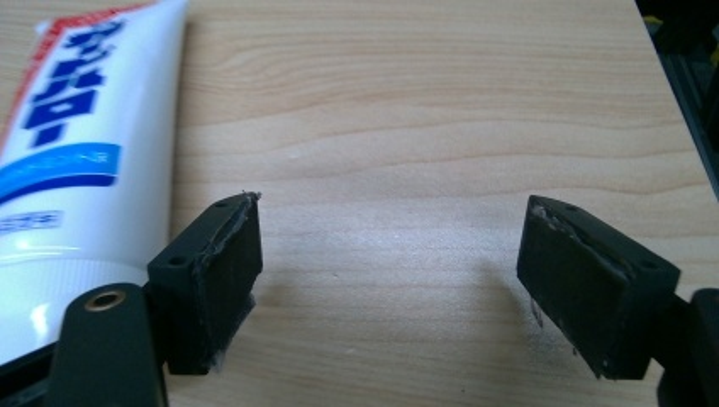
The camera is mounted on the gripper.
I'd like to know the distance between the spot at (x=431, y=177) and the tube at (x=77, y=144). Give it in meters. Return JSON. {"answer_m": 0.102}
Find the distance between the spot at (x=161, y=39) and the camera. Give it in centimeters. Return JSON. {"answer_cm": 13.3}
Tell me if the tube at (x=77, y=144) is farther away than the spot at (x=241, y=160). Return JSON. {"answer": false}
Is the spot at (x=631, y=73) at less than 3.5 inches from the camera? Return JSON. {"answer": false}
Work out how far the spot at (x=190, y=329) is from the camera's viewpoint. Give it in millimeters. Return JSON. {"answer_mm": 63}
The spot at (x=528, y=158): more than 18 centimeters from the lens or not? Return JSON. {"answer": false}
